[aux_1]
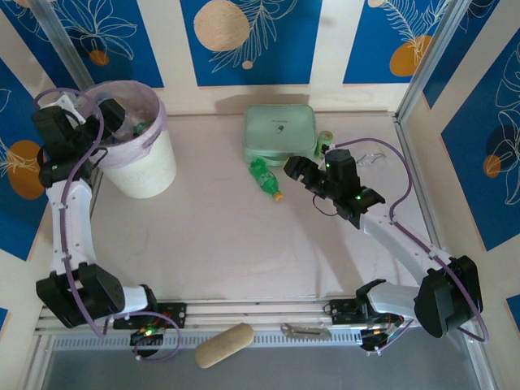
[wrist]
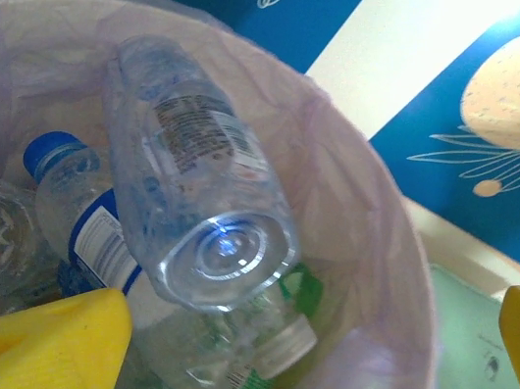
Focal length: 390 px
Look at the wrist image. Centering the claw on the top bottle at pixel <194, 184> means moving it 3.3 centimeters to the left and 2.1 centimeters up.
